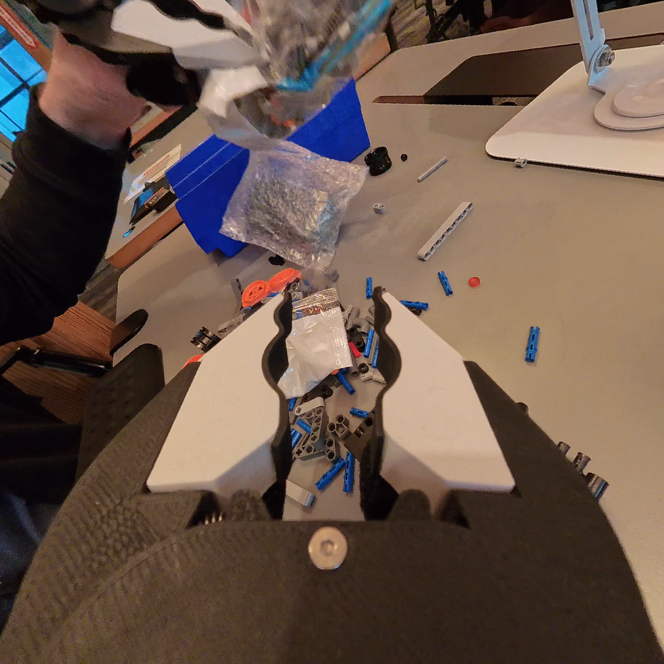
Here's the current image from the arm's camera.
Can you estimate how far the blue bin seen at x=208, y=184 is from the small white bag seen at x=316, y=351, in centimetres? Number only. 28.3
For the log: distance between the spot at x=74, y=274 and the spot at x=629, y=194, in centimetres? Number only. 56.3
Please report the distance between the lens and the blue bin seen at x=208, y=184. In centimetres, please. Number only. 39.1
